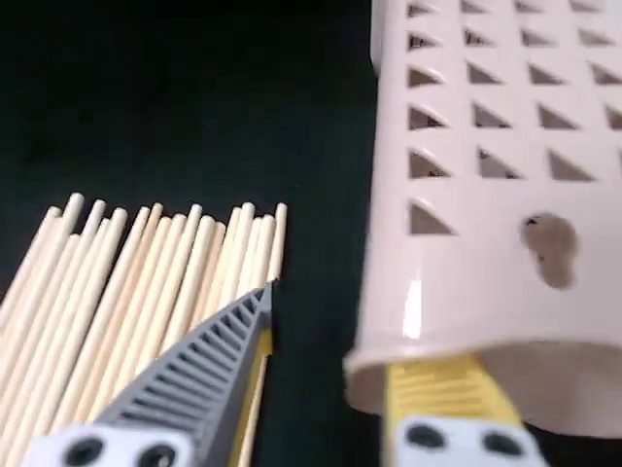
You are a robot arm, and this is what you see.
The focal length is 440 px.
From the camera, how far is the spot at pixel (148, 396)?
Approximately 8.6 cm.
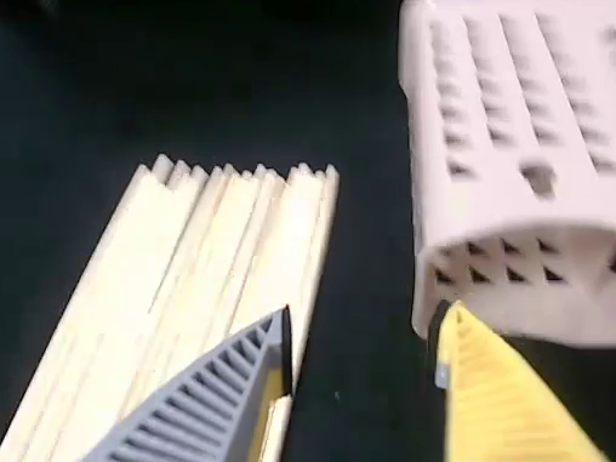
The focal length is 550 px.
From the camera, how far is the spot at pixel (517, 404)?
Approximately 9.7 cm.
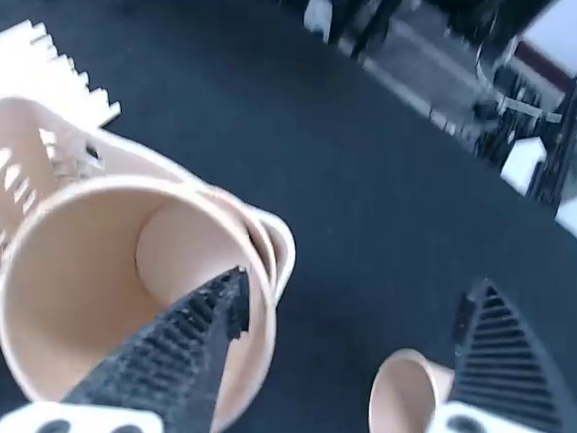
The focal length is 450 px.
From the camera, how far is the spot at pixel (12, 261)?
Approximately 14.8 cm.
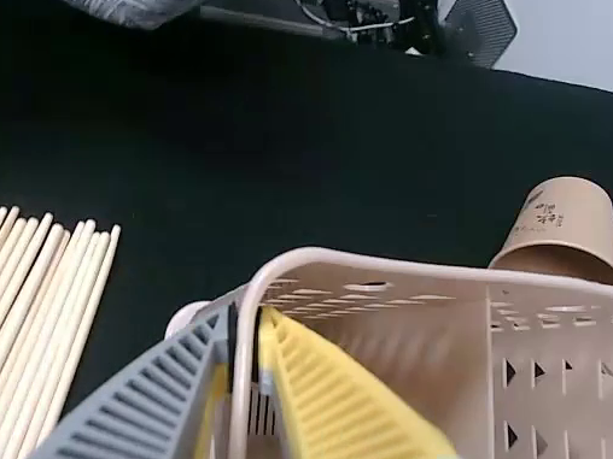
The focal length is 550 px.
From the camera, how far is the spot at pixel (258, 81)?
Approximately 40.5 cm.
